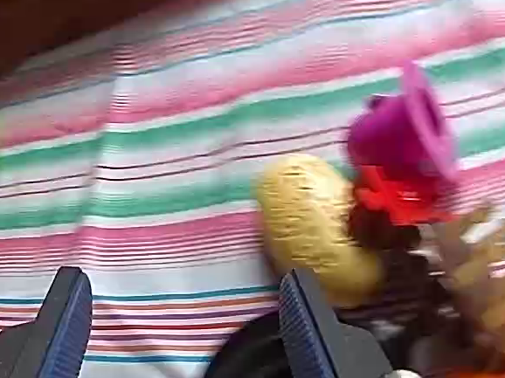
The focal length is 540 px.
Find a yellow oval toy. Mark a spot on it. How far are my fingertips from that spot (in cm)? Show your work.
Where the fingertips would meet: at (186, 284), depth: about 12.9 cm
Yellow oval toy: at (303, 195), depth: about 21.8 cm
Forward = object depth - fingertip depth = 21.8 - 12.9 = 8.9 cm
Right of the fingertips: about 4.9 cm
Down from the fingertips: about -1.2 cm
Straight-line distance = sqrt(forward^2 + right^2 + down^2) = sqrt(8.9^2 + 4.9^2 + (-1.2)^2) = 10.2 cm
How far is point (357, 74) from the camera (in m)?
0.277
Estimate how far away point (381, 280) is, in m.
0.193
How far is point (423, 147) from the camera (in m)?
0.195
